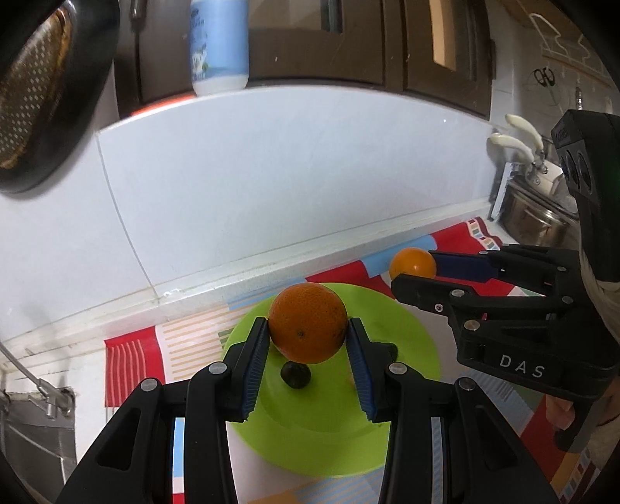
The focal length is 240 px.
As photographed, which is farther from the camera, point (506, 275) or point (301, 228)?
point (301, 228)

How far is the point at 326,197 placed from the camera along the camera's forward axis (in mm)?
278

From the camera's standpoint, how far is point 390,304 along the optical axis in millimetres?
266

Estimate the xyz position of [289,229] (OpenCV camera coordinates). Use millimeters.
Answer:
(-21, -40, 282)

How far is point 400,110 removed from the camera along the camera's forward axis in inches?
9.56

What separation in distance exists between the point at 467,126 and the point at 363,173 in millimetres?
257

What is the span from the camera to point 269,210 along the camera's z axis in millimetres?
256

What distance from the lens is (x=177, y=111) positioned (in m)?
0.154

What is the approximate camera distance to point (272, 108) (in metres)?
0.191

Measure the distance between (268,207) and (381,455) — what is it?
0.872 feet

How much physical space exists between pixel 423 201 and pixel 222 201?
0.317 meters

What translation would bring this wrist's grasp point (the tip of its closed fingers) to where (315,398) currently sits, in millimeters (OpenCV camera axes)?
(8, 92, 67)

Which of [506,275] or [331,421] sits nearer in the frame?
[506,275]

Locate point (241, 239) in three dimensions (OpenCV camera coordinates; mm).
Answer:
(-75, -26, 261)

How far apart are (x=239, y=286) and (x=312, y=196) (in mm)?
137

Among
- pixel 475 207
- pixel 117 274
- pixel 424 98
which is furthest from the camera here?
pixel 475 207

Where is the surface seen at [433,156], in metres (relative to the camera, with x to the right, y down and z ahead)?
(0.199, -0.169, 0.310)

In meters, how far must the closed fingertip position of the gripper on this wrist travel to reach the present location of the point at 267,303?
0.149

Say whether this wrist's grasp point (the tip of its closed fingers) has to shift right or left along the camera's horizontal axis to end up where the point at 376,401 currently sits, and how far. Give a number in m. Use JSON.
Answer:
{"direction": "right", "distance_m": 0.022}

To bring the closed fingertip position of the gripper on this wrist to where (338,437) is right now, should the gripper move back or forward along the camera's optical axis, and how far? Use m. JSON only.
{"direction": "forward", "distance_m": 0.033}

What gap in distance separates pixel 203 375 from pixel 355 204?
28.0 centimetres

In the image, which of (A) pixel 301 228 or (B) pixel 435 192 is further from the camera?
(B) pixel 435 192

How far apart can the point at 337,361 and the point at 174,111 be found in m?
0.287

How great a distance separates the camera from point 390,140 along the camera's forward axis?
0.871 ft

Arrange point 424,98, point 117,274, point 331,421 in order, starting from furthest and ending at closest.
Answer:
point 424,98, point 117,274, point 331,421

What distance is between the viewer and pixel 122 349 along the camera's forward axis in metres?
0.216

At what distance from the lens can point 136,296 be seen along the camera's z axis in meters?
0.234
